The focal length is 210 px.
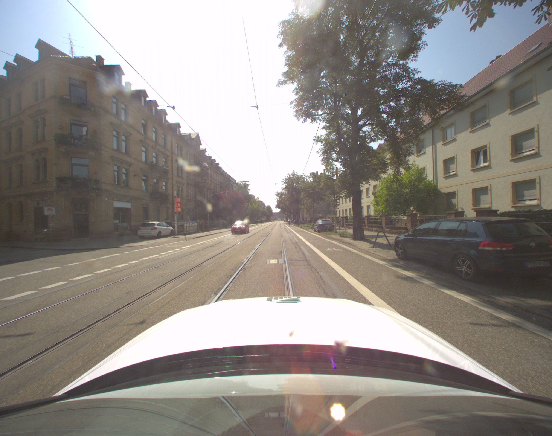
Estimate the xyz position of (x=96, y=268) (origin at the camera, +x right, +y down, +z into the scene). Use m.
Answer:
(-6.15, 1.69, 7.28)

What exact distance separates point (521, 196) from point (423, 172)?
9.54m

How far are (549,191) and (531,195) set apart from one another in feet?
3.28

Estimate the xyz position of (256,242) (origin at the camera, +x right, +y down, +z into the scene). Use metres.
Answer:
(-1.33, 1.66, 14.57)

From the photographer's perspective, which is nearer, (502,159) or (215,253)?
(215,253)

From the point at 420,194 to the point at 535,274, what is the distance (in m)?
15.8

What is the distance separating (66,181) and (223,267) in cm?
2032

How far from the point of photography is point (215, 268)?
6.66 meters

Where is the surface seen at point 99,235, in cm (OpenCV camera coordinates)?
(-1638, 164, 1980)

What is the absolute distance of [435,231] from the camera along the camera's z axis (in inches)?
231

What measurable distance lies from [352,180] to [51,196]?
25043mm

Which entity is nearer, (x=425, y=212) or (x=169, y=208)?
(x=425, y=212)

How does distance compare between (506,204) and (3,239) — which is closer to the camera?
(506,204)

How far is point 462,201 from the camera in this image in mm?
16848

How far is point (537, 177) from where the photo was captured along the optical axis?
38.7 ft

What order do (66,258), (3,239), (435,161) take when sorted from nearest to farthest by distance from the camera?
(66,258) → (435,161) → (3,239)

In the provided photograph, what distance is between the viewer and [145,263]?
7.74 meters

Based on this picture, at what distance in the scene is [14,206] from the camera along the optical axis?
22.6m

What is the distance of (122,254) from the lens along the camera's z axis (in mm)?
10542

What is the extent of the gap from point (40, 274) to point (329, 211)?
60973 millimetres

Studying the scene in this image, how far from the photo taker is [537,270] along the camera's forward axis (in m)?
4.16

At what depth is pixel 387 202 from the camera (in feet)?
66.2

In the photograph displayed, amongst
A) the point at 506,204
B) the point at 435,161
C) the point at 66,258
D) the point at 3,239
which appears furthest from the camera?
the point at 3,239
